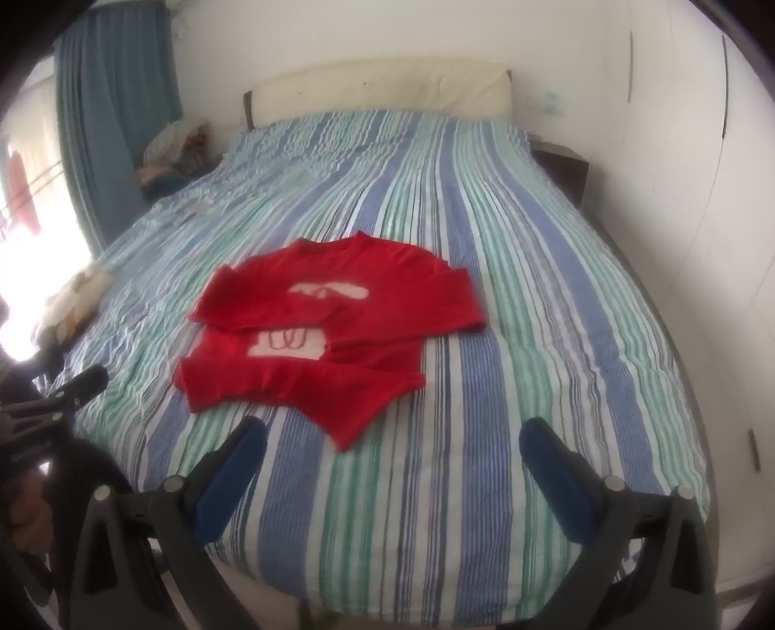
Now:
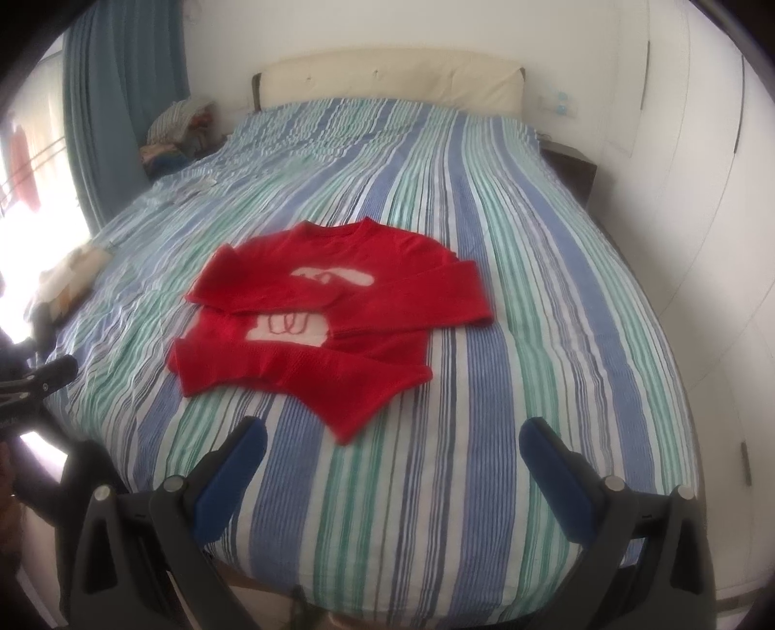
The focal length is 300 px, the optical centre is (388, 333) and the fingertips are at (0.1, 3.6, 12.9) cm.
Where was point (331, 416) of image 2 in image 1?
[331, 425]
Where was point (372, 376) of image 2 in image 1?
[369, 385]
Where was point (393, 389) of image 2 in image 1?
[389, 396]
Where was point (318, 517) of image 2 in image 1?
[321, 522]
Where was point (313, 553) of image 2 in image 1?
[318, 557]
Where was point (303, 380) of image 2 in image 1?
[304, 392]
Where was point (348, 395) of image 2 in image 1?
[347, 404]
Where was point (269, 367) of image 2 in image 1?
[270, 381]
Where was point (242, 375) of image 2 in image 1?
[245, 390]
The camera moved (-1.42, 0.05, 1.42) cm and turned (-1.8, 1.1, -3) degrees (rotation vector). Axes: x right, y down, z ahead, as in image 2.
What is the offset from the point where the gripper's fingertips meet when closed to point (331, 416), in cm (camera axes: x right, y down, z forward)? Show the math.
In image 1: (331, 425)
Lens distortion: too large to triangulate
Estimated depth ≈ 30.4 cm
Right of the camera ≈ -6.0 cm
Down from the camera ≈ 8.7 cm
From the fingertips = (right, down, depth) - fingertips = (-6.0, 8.7, 30.4) - (0.1, 3.6, 12.9) = (-6.1, 5.1, 17.5) cm
Is that point where the fingertips would close? no
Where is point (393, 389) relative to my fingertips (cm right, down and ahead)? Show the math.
In image 1: (389, 396)
Lens distortion: small
Without the rotation = (389, 396) rotated by (1.8, -1.1, 3) degrees = (380, 386)
Parallax in x = 380 - 393 = -13 px
Pixels from centre = 380 - 388 = -8 px
Depth = (focal length * move right - pixels from centre * move ahead) / parallax = (300 * (-1.42) - (-8) * 1.42) / (-13) = (-426 - (-11.36)) / (-13) = -414.64 / (-13) = 31.9 cm
Right of the camera = (x - centre x) * depth / focal length = (393 - 388) * 31.9 / 300 = 0.5 cm
Down from the camera = (y - centre y) * depth / focal length = (389 - 333) * 31.9 / 300 = 6.0 cm
From the fingertips = (right, down, depth) - fingertips = (0.5, 6.0, 31.9) - (0.1, 3.6, 12.9) = (0.4, 2.4, 19.0) cm
Is that point where the fingertips would close? no
